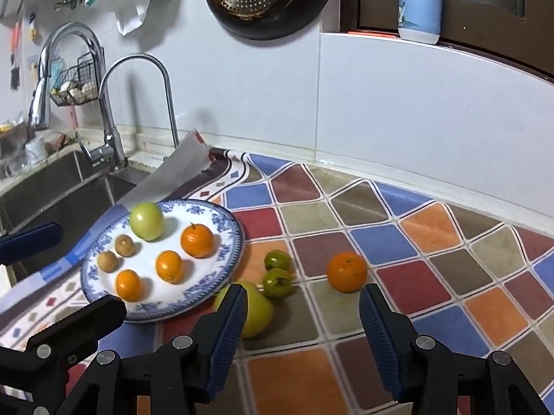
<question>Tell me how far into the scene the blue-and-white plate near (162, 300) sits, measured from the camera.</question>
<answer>9.5 inches</answer>
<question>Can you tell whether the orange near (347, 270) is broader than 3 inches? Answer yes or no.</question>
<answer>No</answer>
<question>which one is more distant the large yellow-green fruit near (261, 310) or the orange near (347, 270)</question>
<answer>The orange</answer>
